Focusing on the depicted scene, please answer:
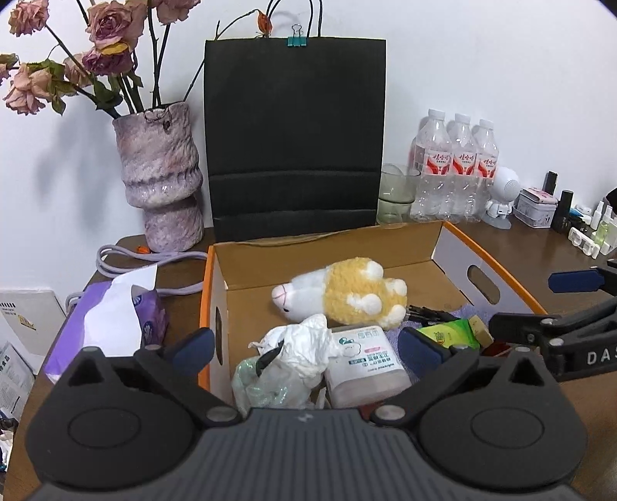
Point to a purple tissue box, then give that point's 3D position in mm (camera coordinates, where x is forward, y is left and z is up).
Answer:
(112,320), at (209, 172, -54)

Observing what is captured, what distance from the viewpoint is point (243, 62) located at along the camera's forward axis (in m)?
0.314

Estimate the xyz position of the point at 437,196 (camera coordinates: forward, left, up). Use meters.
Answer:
(0.512, -0.255, 0.122)

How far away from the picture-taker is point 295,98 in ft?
1.145

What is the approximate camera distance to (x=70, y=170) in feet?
1.436

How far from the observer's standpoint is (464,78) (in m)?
0.428

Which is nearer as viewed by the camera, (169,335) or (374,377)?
(374,377)

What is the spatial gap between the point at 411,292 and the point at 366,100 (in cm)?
27.1

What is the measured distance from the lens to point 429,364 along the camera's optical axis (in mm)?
103

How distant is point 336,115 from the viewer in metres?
0.362

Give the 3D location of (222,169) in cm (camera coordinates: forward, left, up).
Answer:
(38.2, 12.0, 12.8)

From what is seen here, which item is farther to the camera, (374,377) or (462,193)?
(462,193)

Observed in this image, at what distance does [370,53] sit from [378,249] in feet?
0.904

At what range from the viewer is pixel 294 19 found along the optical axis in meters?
0.358

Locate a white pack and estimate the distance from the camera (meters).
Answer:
[366, 365], 0.222 meters

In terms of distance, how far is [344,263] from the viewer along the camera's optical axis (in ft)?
0.855

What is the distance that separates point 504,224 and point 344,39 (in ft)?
1.682

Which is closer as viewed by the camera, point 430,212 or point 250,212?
point 250,212

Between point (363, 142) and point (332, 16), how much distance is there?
251mm
